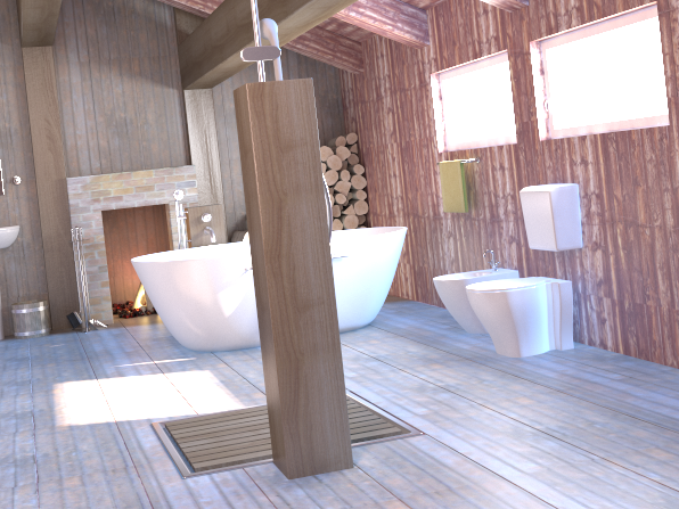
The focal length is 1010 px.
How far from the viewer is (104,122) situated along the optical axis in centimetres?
884

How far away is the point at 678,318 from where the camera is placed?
4.91m

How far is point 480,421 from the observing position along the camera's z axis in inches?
172

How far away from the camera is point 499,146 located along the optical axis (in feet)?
21.2

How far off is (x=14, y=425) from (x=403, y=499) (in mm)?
2531

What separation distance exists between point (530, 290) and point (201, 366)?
210 cm

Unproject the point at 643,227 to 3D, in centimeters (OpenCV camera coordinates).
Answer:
(150, -14, 507)

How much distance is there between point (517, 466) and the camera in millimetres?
3711

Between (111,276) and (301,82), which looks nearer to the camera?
(301,82)

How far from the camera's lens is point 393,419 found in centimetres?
451

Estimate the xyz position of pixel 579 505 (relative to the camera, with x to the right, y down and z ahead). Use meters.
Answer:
(0.75, 0.78, 3.26)

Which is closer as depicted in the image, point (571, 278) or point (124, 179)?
point (571, 278)

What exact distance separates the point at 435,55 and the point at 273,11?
1.87 m

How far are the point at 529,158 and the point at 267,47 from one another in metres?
2.58

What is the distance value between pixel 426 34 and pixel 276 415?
13.7ft

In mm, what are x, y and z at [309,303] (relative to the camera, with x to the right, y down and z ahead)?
(-114, 182, 3797)

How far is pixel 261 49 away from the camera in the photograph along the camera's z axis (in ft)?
13.0

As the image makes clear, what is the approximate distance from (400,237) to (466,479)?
3.59 meters

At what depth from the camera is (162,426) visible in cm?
484

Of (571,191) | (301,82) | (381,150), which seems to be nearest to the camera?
(301,82)

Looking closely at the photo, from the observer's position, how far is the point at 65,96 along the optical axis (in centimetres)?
872

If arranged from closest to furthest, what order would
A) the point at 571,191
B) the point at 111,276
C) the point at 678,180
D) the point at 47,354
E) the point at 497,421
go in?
the point at 497,421 → the point at 678,180 → the point at 571,191 → the point at 47,354 → the point at 111,276

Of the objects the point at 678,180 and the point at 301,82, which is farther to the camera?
the point at 678,180
